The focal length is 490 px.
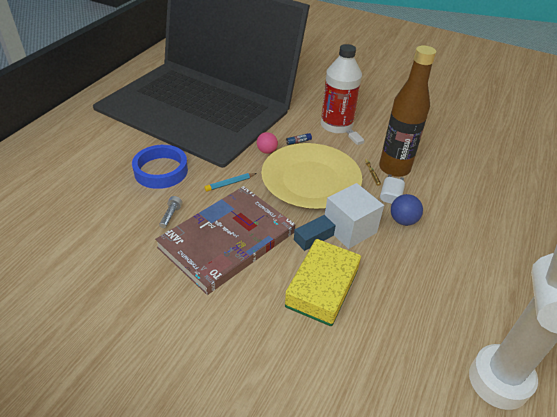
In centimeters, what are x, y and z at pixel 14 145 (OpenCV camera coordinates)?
(-49.3, -11.8, 90.8)

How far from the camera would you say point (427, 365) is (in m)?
0.619

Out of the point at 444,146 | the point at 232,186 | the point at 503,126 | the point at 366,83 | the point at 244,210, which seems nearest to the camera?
the point at 244,210

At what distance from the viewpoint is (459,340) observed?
647 millimetres

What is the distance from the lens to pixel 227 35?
40.10 inches

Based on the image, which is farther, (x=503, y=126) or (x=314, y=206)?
(x=503, y=126)

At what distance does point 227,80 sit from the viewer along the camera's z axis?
1.061m

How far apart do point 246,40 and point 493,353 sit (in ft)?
2.426

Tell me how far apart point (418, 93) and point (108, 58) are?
2.319ft

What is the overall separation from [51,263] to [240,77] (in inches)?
21.64

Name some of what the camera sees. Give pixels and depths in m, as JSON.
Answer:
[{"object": "bolt", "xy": [173, 206], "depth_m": 0.785}, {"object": "book", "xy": [225, 238], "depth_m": 0.735}, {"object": "battery", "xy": [299, 139], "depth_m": 0.939}, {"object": "pencil", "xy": [228, 181], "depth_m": 0.845}]

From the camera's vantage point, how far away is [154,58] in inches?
46.16

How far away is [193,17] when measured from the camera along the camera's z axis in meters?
1.045

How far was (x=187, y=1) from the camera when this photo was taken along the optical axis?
1.037 m

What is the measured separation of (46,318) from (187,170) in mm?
344

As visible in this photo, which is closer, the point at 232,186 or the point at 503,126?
the point at 232,186

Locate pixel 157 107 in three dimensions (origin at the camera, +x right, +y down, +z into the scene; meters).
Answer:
(-0.248, -0.208, 0.998)

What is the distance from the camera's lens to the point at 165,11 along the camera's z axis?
122.2cm
